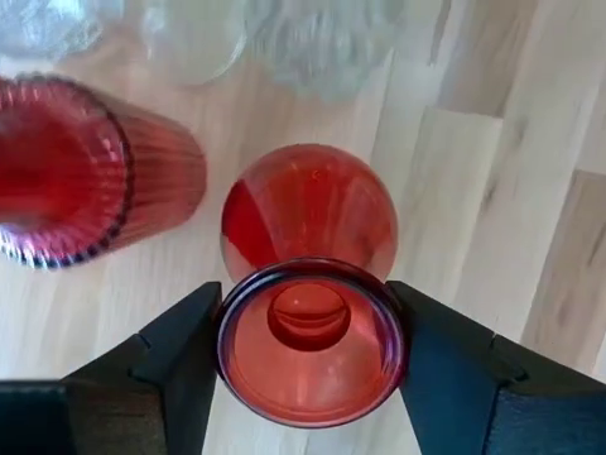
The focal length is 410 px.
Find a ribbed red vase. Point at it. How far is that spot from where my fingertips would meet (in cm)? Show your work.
Where the fingertips would meet: pixel (309, 303), depth ≈ 11.0 cm
Ribbed red vase: pixel (29, 158), depth ≈ 10.0 cm
Forward = object depth - fingertip depth = 10.0 - 11.0 = -1.0 cm
Right of the fingertips ≈ -7.0 cm
Down from the fingertips ≈ -3.7 cm
Distance = sqrt(forward^2 + right^2 + down^2) = sqrt((-1.0)^2 + (-7.0)^2 + (-3.7)^2) = 8.0 cm
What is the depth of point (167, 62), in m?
0.20
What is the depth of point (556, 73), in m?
0.22
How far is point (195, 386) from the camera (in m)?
0.08
